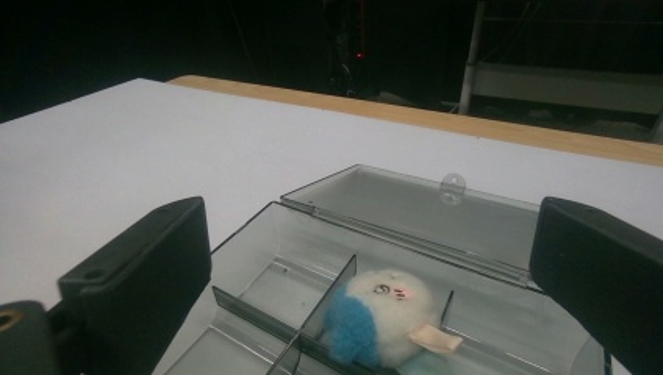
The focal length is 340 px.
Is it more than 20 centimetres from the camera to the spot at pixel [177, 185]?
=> Yep
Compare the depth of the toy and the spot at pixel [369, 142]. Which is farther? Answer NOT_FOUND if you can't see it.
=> The farther one is the spot at pixel [369, 142].
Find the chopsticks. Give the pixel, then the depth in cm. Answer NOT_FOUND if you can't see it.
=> NOT_FOUND
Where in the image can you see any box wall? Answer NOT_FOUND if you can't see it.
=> [249, 227]
